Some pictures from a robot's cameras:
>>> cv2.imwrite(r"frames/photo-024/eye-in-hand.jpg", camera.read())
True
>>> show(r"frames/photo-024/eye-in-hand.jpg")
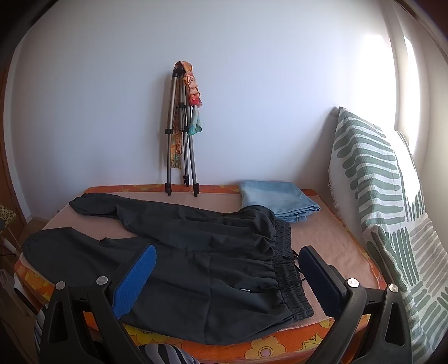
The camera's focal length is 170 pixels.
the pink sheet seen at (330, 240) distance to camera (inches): 16.7
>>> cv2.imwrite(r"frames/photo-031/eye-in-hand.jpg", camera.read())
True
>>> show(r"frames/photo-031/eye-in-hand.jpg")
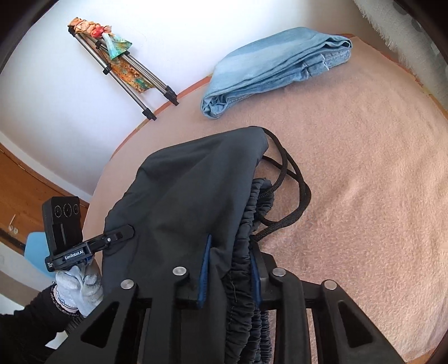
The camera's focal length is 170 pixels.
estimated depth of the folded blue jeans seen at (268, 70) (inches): 7.4
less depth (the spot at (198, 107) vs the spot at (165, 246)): spot at (165, 246)
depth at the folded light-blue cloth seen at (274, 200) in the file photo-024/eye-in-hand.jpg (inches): 22.5
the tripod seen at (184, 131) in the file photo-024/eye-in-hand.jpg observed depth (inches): 23.5
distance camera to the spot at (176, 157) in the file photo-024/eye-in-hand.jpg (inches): 26.2
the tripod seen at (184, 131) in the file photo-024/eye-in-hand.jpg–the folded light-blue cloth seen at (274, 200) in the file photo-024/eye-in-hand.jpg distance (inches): 16.2
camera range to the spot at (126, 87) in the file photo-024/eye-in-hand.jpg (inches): 19.7
